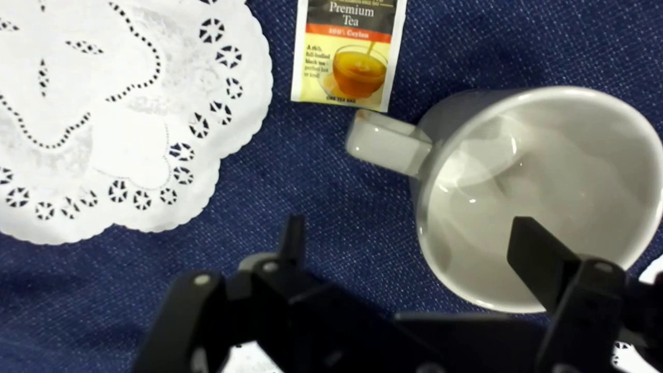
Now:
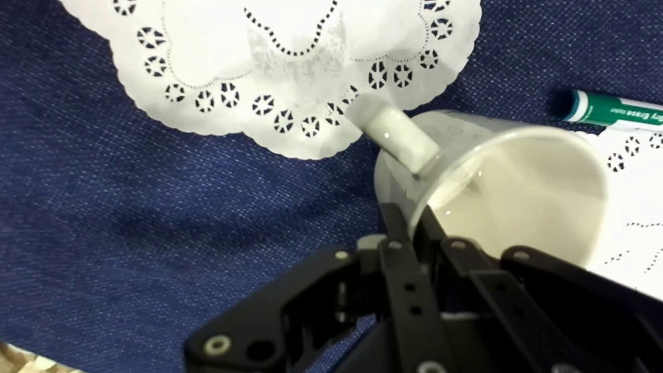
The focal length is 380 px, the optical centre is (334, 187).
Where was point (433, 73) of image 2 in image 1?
[170, 208]
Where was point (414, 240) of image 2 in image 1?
on the gripper
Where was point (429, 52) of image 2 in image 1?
[169, 189]
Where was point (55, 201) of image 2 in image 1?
out of view
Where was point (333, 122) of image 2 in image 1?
[68, 214]
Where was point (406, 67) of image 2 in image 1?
[146, 194]
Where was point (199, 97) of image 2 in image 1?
out of view
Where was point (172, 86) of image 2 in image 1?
out of view
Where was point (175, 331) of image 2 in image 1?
out of view
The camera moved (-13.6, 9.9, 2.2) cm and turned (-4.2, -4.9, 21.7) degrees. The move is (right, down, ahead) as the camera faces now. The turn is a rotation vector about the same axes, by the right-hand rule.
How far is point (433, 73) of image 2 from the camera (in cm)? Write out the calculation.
In image 1: (170, 208)
Lens distortion: small
Without the rotation = (170, 208) rotated by (4.2, 4.9, -21.7) degrees = (221, 232)
Shift in x = 221 - 433 = -212 px
Pixels from centre = 221 - 334 = -113 px
Depth = (focal length · move right - pixels from centre · move ahead) / shift = (380 · (-13.6) - (-113) · 2.2) / (-212) = (-5168 - (-248.6)) / (-212) = -4919.4 / (-212) = 23.2 cm
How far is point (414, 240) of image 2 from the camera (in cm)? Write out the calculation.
In image 1: it moves with the camera, so can't triangulate
Estimated depth ≈ 15.2 cm
